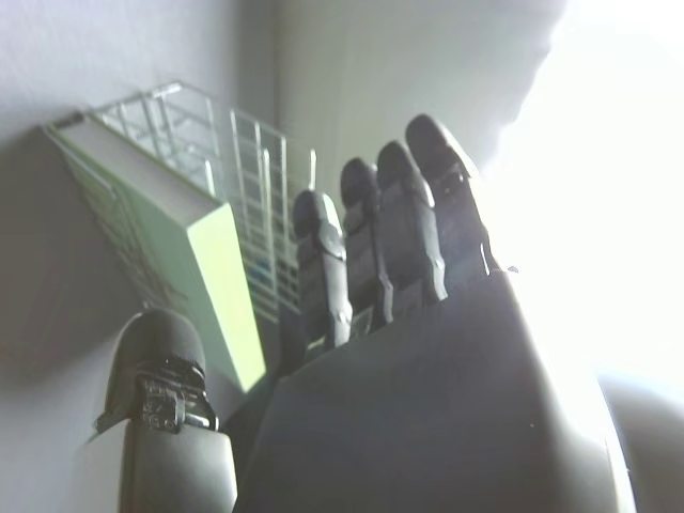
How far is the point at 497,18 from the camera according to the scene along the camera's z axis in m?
0.293

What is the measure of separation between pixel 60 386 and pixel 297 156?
1.191ft

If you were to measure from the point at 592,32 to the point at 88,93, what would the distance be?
15.42 inches

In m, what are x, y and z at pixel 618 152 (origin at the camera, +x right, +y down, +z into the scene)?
(0.243, -0.108, 0.325)

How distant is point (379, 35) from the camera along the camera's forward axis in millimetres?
330

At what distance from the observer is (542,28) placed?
0.286 metres

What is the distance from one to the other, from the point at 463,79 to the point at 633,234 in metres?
0.249

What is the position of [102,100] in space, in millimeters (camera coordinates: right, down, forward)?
(-194, -124, 255)

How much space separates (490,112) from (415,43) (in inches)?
3.82

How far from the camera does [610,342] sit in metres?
0.488

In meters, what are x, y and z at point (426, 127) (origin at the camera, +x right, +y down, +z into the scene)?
(0.020, -0.043, 0.108)

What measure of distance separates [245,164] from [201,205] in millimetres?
236

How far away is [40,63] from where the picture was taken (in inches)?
8.42

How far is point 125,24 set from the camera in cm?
24.2

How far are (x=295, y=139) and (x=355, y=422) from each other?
412 millimetres

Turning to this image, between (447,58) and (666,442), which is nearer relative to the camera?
(447,58)

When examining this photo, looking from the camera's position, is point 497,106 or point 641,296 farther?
point 641,296

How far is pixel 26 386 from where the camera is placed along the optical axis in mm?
319

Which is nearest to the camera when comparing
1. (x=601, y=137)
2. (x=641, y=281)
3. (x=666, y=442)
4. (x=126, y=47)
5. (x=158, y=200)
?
(x=158, y=200)

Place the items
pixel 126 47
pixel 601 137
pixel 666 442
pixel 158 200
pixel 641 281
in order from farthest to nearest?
pixel 666 442 > pixel 641 281 > pixel 601 137 > pixel 126 47 > pixel 158 200

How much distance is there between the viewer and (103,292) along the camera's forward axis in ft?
1.118

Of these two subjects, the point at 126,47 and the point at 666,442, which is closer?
the point at 126,47

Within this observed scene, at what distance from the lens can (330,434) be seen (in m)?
0.075
